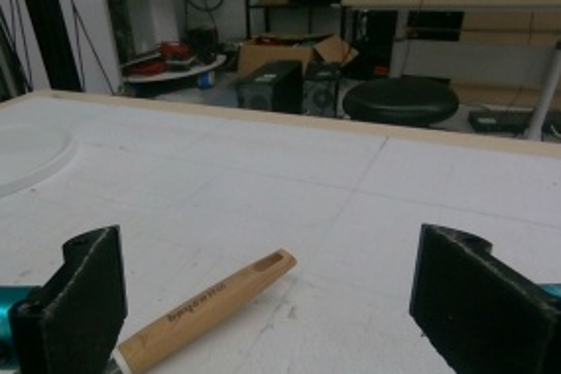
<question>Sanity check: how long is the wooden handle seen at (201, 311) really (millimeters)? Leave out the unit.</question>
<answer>118</answer>
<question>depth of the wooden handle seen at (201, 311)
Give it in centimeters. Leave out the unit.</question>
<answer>23.8</answer>
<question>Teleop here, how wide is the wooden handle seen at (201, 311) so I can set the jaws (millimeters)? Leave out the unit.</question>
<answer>20</answer>
